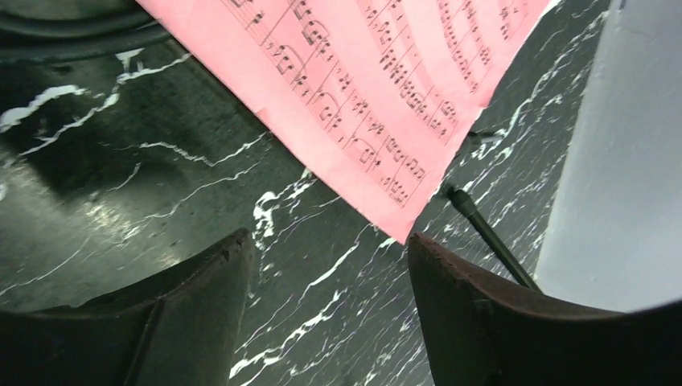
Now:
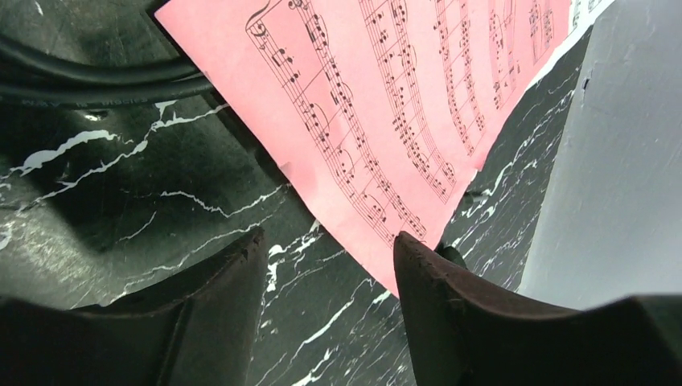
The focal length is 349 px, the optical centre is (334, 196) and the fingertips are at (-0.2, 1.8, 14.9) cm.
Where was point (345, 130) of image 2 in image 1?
[325, 72]
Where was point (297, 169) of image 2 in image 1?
[275, 115]
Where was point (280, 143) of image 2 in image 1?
[252, 89]
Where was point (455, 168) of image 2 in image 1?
[456, 107]
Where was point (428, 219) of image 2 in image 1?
[427, 161]
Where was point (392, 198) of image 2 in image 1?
[386, 141]
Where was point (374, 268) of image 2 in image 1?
[370, 211]
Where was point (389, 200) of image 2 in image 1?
[383, 143]
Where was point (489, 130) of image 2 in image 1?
[496, 64]
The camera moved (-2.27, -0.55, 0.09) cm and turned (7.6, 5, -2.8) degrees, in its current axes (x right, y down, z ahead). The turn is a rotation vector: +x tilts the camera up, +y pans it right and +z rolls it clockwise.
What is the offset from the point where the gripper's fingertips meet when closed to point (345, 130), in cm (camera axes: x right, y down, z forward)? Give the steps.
In image 1: (325, 72)
Lens distortion: small
Without the rotation = (325, 72) rotated by (-7.6, -5, 2.8) degrees = (300, 121)
Disparity in x = 300 - 345 = -45 px
Pixels from centre = 300 - 334 = -34 px
Depth = (focal length · move right - pixels from centre · move ahead) / disparity = (349 · (-2.27) - (-34) · 0.09) / (-45) = (-792.23 - (-3.06)) / (-45) = -789.17 / (-45) = 17.5 cm
Right of the camera = (x - centre x) · depth / focal length = (345 - 334) · 17.5 / 349 = 0.6 cm
Down from the camera = (y - centre y) · depth / focal length = (130 - 196) · 17.5 / 349 = -3.3 cm
Offset = (right, down, depth) - fingertips = (0.6, -3.3, 17.5) - (-0.2, 1.8, 14.9) = (0.8, -5.1, 2.6) cm
Between the fingers? no
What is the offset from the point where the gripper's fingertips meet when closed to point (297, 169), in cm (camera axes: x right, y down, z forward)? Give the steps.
In image 1: (275, 115)
Lens distortion: small
Without the rotation = (275, 115) rotated by (-7.6, -5, 2.8) degrees = (248, 158)
Disparity in x = 248 - 297 = -49 px
Pixels from centre = 248 - 334 = -86 px
Depth = (focal length · move right - pixels from centre · move ahead) / disparity = (349 · (-2.27) - (-86) · 0.09) / (-49) = (-792.23 - (-7.74)) / (-49) = -784.49 / (-49) = 16.0 cm
Right of the camera = (x - centre x) · depth / focal length = (297 - 334) · 16.0 / 349 = -1.7 cm
Down from the camera = (y - centre y) · depth / focal length = (169 - 196) · 16.0 / 349 = -1.2 cm
Offset = (right, down, depth) - fingertips = (-1.7, -1.2, 16.0) - (-0.2, 1.8, 14.9) = (-1.5, -3.0, 1.1) cm
Between the fingers? no
